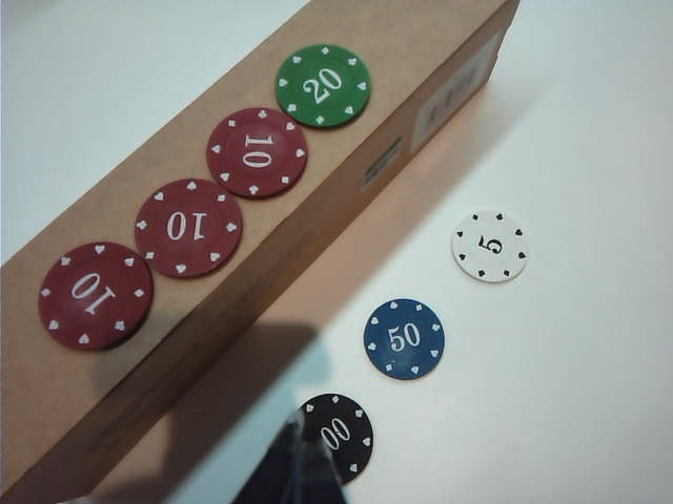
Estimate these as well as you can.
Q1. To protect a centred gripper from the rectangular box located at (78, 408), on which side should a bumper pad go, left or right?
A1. left

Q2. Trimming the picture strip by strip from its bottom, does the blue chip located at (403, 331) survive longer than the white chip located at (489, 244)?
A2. no

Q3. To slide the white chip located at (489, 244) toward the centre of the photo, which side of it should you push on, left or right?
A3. right

